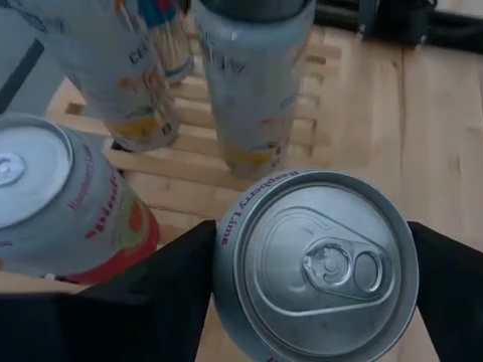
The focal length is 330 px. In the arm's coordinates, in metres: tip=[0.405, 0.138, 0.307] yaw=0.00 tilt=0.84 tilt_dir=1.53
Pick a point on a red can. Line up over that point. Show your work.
Red can: at (38, 201)
Spot straight below the gripper: (317, 241)
Error right in the picture ≈ -0.111 m
Error up in the picture ≈ 0.021 m
Picture right, in the arm's axes = (cos(yaw), sin(yaw)) = (cos(0.00), sin(0.00)) = (1.000, 0.000)
Picture up, in the arm's axes = (-sin(yaw), cos(yaw)) = (0.000, 1.000)
Move = error right × picture right + error up × picture up = -0.111 × (1.000, 0.000) + 0.021 × (0.000, 1.000) = (-0.111, 0.021) m
New position = tip + move = (0.405, 0.138) + (-0.111, 0.021) = (0.294, 0.159) m
Distance to move = √((-0.111)² + 0.021²) = 0.113 m
Lined up before moving (within 0.02 m)? 0.113 ≥ 0.02, so no
